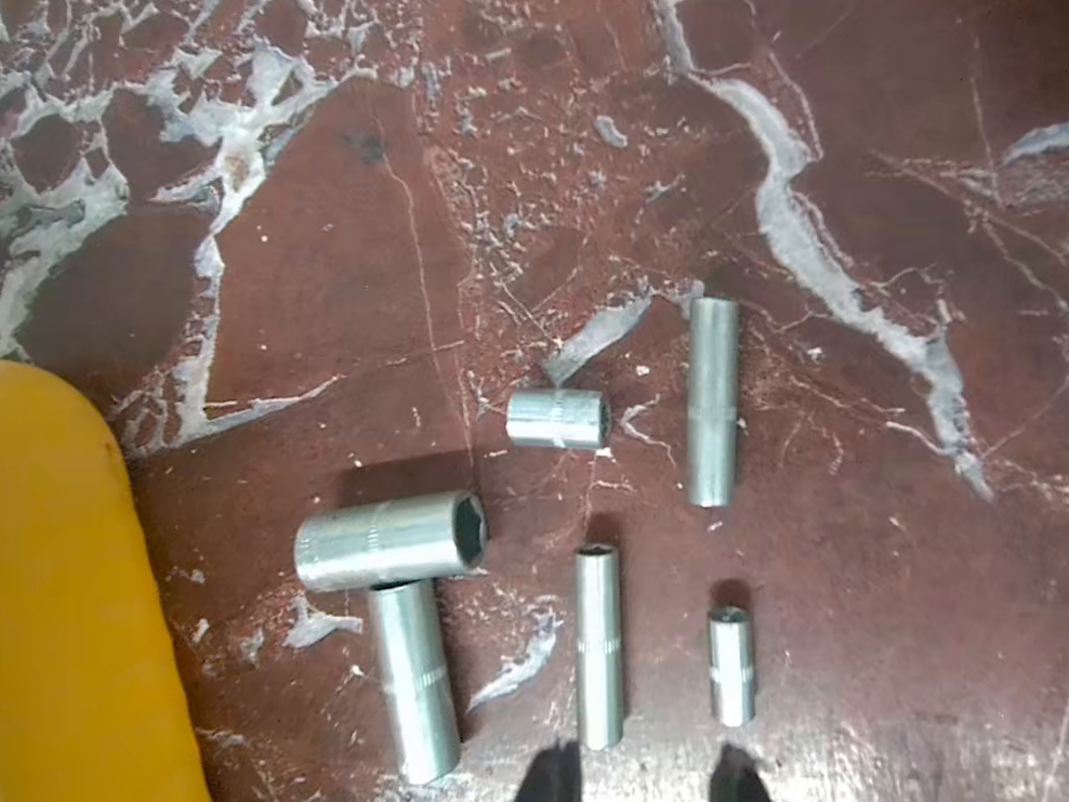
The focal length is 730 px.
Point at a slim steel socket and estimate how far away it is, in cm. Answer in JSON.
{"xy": [405, 539], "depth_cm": 18.6}
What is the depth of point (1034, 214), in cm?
16.9
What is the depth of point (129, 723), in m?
0.191
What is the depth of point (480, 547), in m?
0.197
